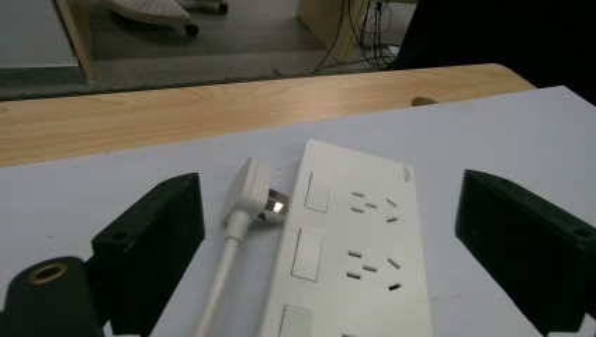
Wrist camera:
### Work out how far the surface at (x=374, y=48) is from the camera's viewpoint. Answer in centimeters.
167.4 cm

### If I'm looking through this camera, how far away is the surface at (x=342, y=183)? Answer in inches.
8.1 in

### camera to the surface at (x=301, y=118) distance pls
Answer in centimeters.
31.8 cm

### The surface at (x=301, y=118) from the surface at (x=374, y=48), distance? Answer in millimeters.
1544 mm

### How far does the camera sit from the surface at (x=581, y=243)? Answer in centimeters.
6.1 cm

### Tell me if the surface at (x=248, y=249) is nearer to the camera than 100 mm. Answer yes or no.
no

